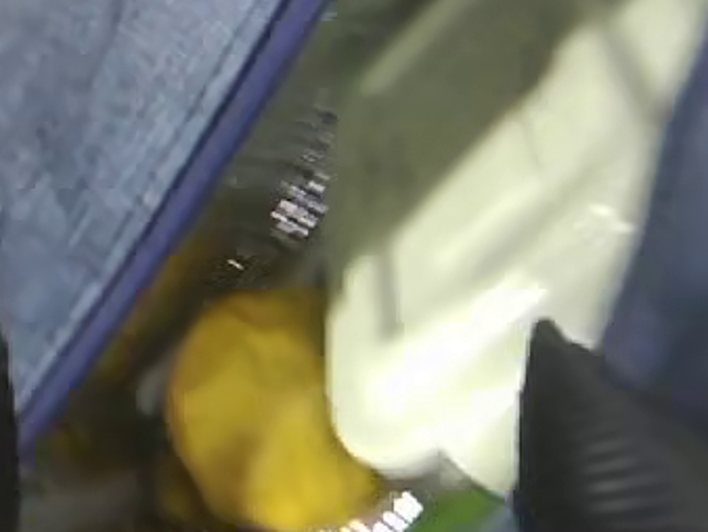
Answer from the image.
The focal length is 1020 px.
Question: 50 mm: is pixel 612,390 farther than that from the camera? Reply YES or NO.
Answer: YES

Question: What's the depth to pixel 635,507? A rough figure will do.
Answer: Its depth is about 91 mm.

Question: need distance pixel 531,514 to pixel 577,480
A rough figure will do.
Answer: Around 16 mm.

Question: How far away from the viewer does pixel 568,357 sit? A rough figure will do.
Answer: It's roughly 112 mm from the lens.

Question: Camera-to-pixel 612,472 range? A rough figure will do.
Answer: 96 mm or so.

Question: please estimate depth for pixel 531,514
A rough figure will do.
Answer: It's roughly 119 mm from the lens.

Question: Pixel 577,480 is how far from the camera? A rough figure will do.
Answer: It's about 104 mm away.

